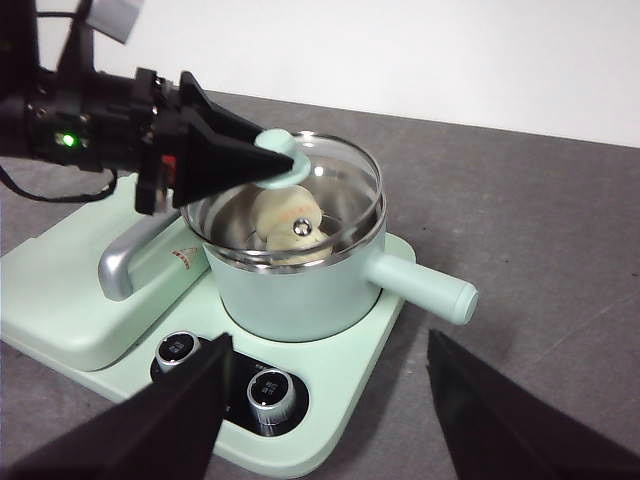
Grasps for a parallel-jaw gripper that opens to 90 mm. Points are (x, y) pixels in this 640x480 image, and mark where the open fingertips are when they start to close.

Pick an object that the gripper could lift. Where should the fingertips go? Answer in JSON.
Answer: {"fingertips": [[234, 413], [310, 391]]}

